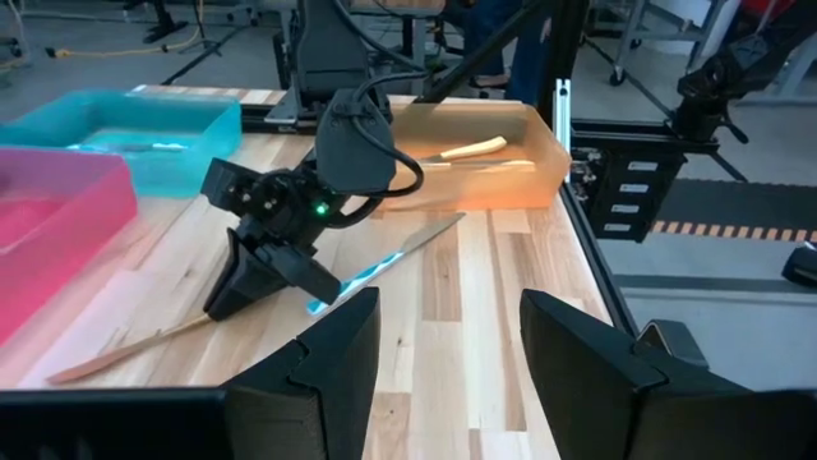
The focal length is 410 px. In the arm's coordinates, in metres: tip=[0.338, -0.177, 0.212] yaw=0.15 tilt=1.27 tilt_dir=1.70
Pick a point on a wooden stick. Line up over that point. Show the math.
Wooden stick: at (118, 355)
Going straight down, the gripper lands: below the picture
Offset right in the picture ≈ -0.246 m
Offset up in the picture ≈ 0.136 m
Picture right, in the arm's axes = (cos(yaw), sin(yaw)) = (cos(0.15), sin(0.15)) = (0.989, 0.149)
Picture up, in the arm's axes = (-sin(yaw), cos(yaw)) = (-0.149, 0.989)
Move = offset right × picture right + offset up × picture up = -0.246 × (0.989, 0.149) + 0.136 × (-0.149, 0.989) = (-0.264, 0.098) m
New position = tip + move = (0.338, -0.177) + (-0.264, 0.098) = (0.074, -0.079) m
Length of the move = √((-0.264)² + 0.098²) = 0.282 m
Lined up before moving (within 0.02 m)? 0.282 ≥ 0.02, so no
